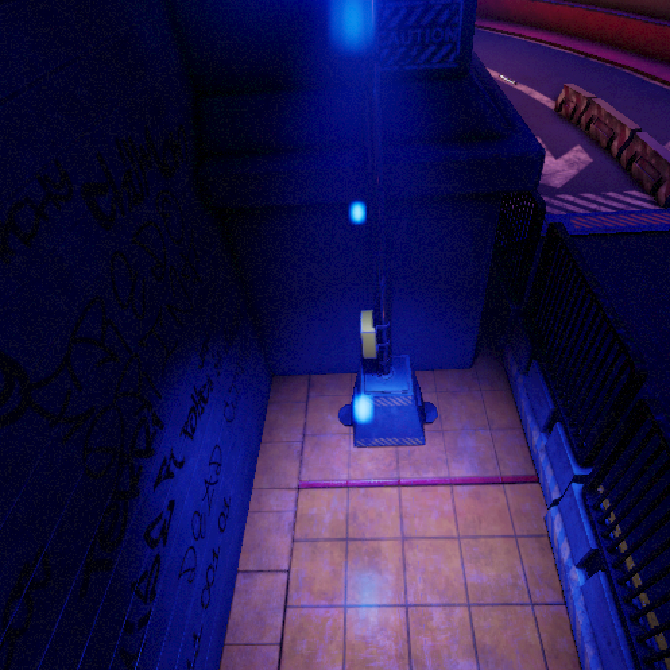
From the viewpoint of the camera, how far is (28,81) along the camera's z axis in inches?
94.7

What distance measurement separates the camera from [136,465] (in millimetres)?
3489

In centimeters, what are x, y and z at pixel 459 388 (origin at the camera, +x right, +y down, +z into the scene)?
(203, 85, 701)

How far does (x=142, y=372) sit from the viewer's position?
3560 mm

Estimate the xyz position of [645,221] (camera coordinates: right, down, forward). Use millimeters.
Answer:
(7340, -2686, 9584)

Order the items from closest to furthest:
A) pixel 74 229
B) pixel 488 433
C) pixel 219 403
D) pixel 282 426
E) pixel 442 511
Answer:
pixel 74 229 < pixel 219 403 < pixel 442 511 < pixel 488 433 < pixel 282 426

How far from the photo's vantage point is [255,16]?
401cm

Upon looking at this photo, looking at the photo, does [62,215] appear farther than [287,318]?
No

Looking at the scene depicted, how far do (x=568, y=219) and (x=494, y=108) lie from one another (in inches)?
273

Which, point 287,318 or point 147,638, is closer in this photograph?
point 147,638

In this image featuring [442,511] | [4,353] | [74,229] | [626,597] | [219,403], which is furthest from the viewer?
[442,511]

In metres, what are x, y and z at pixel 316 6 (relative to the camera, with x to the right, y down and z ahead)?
(-0.18, -3.17, 3.90)

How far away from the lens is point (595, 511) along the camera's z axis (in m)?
4.55

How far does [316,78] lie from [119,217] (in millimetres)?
2591

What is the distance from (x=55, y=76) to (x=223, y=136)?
2.15m

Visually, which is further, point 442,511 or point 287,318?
point 287,318

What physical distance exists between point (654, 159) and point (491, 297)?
711cm

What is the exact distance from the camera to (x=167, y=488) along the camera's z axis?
3964 millimetres

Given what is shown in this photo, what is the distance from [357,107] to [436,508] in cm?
505

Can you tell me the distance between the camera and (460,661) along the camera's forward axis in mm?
4811

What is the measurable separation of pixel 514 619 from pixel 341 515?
7.42ft

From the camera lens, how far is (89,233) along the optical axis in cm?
292

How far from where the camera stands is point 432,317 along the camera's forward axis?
638cm
